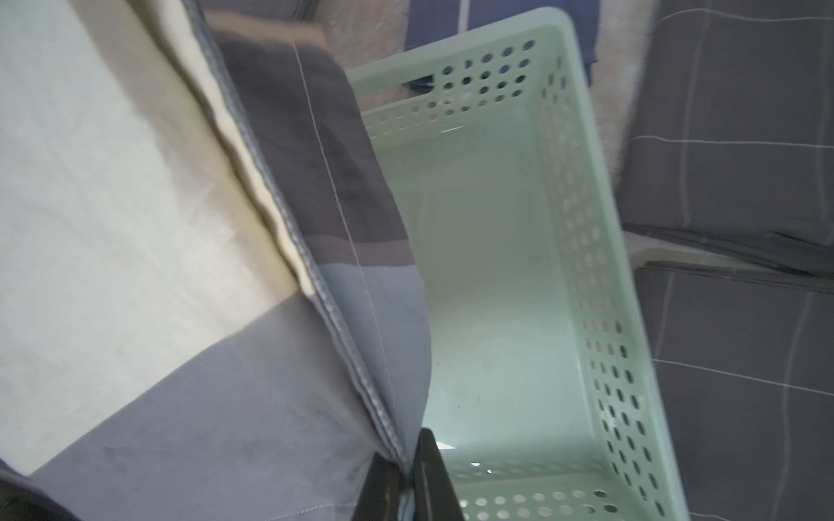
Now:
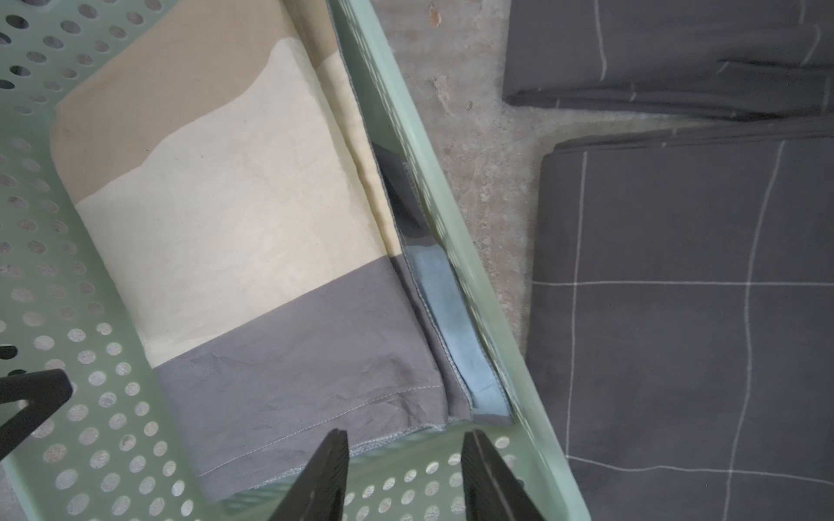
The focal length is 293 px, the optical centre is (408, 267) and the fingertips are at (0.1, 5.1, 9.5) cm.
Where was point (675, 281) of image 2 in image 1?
[730, 373]
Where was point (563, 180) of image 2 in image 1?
[651, 287]
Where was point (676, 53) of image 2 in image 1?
[737, 220]
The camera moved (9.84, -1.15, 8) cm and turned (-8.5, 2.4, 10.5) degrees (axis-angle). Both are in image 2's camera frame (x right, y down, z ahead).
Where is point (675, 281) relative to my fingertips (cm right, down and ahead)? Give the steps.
In image 1: (730, 373)
Lens distortion: small
Without the rotation = (730, 373) rotated by (8.5, -2.4, -10.5) degrees = (705, 269)
Shift in x = 705 - 675 = 30 px
Pixels from centre = 705 - 408 = 297 px
Depth = (focal length * move right - pixels from centre * move ahead) / shift = (293 * 9.84 - 297 * 8) / 30 = (2883.12 - 2376) / 30 = 507.12 / 30 = 16.9 cm
Right of the camera = (x - centre x) * depth / focal length = (675 - 408) * 16.9 / 293 = 15.4 cm
Down from the camera = (y - centre y) * depth / focal length = (281 - 267) * 16.9 / 293 = 0.8 cm
From the fingertips = (right, down, depth) - fingertips = (15.4, 0.8, 16.9) - (0.1, 5.1, 9.5) = (15.3, -4.3, 7.4) cm
Between the fingers? no
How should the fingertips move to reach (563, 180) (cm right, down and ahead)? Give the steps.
In image 1: (651, 287)
Lens distortion: small
Without the rotation = (651, 287) rotated by (8.5, -2.4, -10.5) degrees = (629, 201)
Shift in x = 629 - 563 = 66 px
Pixels from centre = 629 - 408 = 221 px
Depth = (focal length * move right - pixels from centre * move ahead) / shift = (293 * 9.84 - 221 * 8) / 66 = (2883.12 - 1768) / 66 = 1115.12 / 66 = 16.9 cm
Right of the camera: about 9.0 cm
Down from the camera: about -4.7 cm
From the fingertips = (right, down, depth) - fingertips = (9.0, -4.7, 16.9) - (0.1, 5.1, 9.5) = (8.9, -9.8, 7.4) cm
Between the fingers? no
